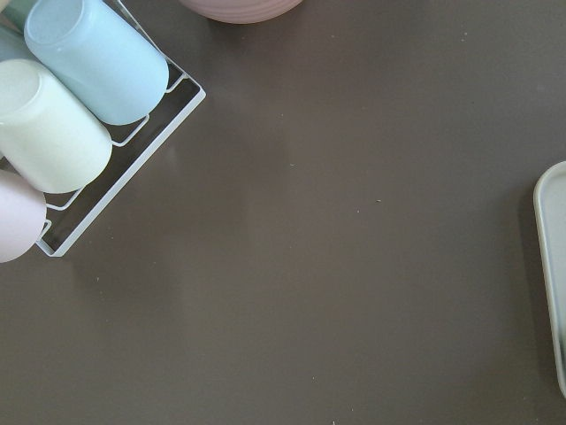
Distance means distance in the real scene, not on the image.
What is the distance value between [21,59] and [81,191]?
0.166 meters

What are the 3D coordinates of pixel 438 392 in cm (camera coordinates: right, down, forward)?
(13.5, 15.5, 35.8)

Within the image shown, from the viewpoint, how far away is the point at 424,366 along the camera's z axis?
1.188 ft

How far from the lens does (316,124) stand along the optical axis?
0.402m

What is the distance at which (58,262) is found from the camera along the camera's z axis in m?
0.415

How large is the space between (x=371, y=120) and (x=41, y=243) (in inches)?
13.68

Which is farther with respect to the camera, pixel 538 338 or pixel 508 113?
pixel 508 113

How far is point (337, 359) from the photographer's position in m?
0.371

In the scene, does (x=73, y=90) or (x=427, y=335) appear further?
(x=427, y=335)

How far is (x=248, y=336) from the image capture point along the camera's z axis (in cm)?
38.3

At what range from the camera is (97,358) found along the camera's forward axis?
0.397 m

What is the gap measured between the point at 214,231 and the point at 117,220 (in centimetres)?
10.1

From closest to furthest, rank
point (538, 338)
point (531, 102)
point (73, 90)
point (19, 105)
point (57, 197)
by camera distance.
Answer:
1. point (19, 105)
2. point (73, 90)
3. point (538, 338)
4. point (531, 102)
5. point (57, 197)

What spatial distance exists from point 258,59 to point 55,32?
0.199 metres

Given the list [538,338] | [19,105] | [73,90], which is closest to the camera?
[19,105]

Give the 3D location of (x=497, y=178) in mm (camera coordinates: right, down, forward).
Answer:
(195, -33, 375)

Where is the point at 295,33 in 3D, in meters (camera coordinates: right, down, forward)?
(0.013, -0.184, 0.416)

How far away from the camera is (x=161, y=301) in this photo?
1.303 ft

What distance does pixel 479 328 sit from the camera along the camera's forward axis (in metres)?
0.361

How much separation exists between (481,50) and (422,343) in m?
0.280

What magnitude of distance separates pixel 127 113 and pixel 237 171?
0.118m

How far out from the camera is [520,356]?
35.4cm
